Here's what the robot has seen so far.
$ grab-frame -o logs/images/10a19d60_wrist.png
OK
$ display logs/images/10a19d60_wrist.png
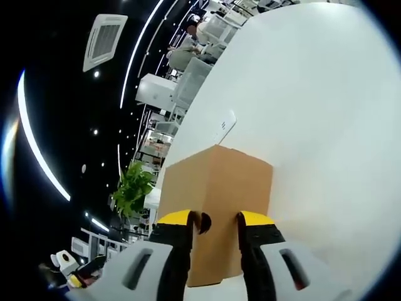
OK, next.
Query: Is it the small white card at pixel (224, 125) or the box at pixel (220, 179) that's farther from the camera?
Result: The small white card.
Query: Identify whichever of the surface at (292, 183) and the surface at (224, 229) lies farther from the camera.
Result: The surface at (292, 183).
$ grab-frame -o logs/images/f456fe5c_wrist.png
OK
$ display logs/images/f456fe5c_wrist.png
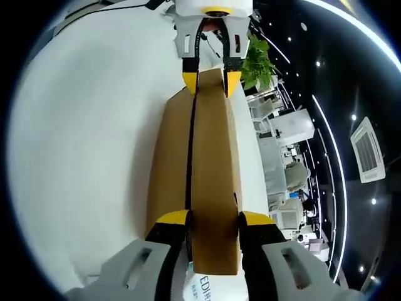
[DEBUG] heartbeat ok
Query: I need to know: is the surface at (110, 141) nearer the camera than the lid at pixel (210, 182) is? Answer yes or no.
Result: No.
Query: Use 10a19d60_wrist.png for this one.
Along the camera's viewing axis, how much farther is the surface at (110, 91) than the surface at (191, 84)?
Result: 179.3cm.
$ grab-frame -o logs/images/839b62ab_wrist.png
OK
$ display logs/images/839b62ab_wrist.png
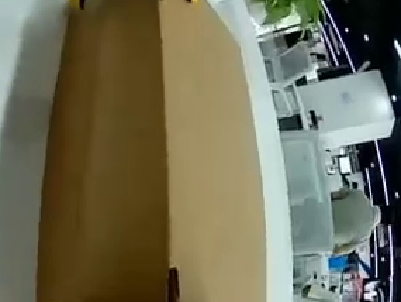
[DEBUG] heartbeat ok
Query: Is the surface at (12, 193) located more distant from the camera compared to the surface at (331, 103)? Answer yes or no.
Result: No.
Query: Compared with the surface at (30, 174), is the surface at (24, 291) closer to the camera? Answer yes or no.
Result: Yes.
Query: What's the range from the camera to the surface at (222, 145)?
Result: 17.4cm.
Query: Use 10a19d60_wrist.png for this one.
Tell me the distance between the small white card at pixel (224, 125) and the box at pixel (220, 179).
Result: 24.2cm.
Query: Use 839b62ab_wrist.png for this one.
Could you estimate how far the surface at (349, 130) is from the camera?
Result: 457.0cm.
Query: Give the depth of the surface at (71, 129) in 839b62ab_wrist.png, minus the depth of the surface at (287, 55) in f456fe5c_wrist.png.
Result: -316.9cm.
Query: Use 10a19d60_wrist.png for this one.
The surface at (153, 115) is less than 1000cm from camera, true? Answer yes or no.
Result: Yes.
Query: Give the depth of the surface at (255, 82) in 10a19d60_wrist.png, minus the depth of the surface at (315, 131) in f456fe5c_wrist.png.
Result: -342.1cm.
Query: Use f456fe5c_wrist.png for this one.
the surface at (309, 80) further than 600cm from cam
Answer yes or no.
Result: No.
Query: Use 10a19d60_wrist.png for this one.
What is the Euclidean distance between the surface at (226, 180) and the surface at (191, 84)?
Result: 104.6cm.
